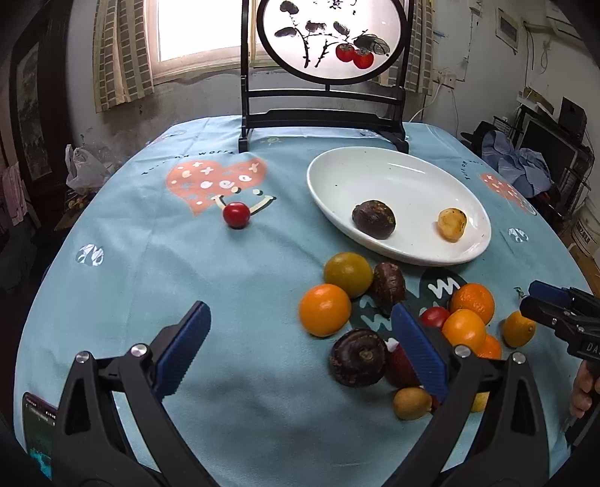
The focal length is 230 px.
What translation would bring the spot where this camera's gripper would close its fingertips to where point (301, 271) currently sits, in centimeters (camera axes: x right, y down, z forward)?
(0.2, -0.4, 7.7)

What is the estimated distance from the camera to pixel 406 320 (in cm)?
9.3

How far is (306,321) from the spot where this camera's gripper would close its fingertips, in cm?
3.2

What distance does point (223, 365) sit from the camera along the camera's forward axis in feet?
0.47

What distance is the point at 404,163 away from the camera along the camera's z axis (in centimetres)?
35.3

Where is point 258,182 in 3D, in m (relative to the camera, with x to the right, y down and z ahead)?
(-0.059, -0.078, 0.316)

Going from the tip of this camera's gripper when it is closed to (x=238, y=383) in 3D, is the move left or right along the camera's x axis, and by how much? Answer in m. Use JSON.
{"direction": "left", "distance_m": 0.043}

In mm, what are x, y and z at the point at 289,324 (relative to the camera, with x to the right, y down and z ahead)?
(-8, 67, 171)

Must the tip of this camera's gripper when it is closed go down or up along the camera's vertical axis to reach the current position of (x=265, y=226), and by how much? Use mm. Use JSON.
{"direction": "up", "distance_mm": 47}

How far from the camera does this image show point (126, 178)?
30.2 cm

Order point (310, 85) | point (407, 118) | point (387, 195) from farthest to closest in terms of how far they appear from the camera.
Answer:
point (407, 118) → point (310, 85) → point (387, 195)

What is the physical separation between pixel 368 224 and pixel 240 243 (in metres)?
0.13

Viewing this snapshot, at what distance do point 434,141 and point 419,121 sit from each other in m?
0.66

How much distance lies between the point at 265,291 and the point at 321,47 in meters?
0.46

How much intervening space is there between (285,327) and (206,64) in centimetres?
114.7

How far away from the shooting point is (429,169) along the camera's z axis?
0.34 m

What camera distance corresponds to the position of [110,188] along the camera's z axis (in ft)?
0.93

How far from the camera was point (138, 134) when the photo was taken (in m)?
0.91

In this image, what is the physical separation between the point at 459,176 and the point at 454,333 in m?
0.38

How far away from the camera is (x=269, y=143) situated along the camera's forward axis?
1.392 feet

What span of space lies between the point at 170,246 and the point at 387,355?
0.744 feet

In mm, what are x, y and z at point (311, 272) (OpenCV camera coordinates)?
(11, 31, 208)

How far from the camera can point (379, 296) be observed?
0.556 ft

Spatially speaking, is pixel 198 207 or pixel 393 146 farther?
pixel 393 146

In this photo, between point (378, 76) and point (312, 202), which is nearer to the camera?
point (312, 202)

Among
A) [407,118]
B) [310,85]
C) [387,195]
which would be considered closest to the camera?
[387,195]

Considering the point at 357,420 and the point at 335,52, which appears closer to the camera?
the point at 357,420
